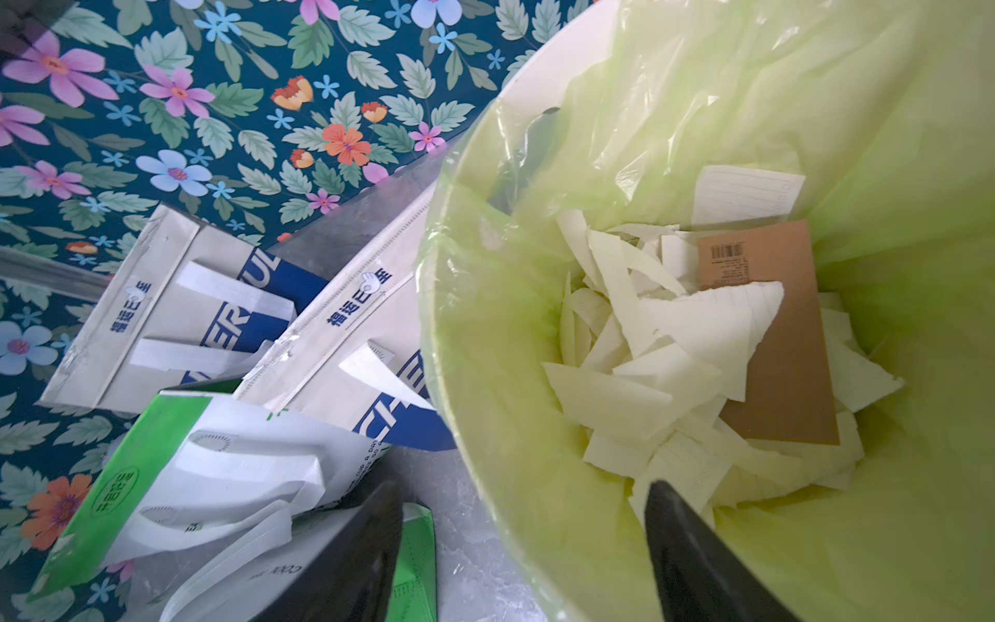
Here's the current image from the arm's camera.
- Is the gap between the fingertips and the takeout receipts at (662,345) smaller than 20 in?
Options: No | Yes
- Yes
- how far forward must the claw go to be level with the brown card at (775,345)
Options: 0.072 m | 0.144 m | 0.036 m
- 0.144 m
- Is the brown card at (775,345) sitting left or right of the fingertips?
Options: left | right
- right
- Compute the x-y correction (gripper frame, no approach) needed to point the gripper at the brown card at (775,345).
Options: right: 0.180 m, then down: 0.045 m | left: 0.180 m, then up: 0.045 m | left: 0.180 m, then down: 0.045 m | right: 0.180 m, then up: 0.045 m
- right: 0.180 m, then down: 0.045 m
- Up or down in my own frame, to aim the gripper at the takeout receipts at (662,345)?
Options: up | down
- down
